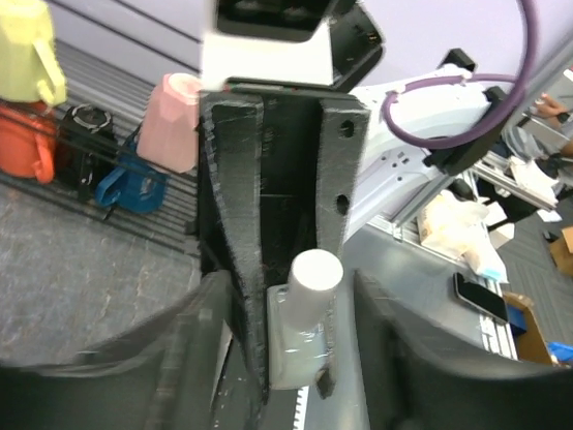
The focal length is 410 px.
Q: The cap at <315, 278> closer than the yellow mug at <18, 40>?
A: Yes
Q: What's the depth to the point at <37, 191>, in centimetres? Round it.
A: 60 cm
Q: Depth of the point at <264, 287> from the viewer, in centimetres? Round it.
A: 16 cm
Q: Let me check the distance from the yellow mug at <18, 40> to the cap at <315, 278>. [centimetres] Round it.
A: 51 cm
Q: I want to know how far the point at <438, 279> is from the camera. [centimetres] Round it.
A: 88 cm
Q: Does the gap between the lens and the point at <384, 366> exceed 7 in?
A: No
